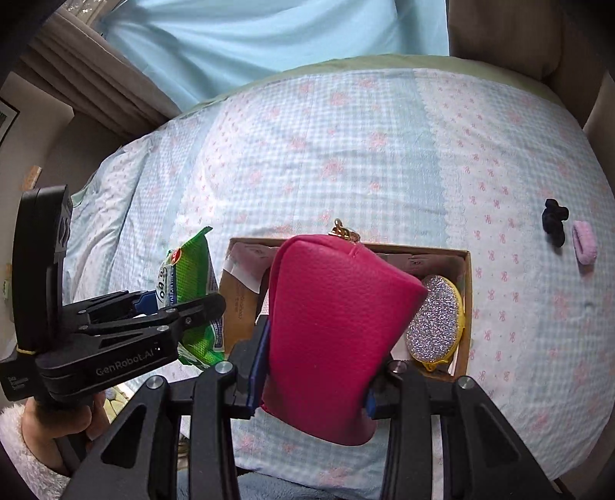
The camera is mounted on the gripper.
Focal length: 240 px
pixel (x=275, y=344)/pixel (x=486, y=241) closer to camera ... Pixel (x=275, y=344).
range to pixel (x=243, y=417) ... 66mm.
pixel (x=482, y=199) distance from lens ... 307mm.
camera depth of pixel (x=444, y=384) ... 68mm.
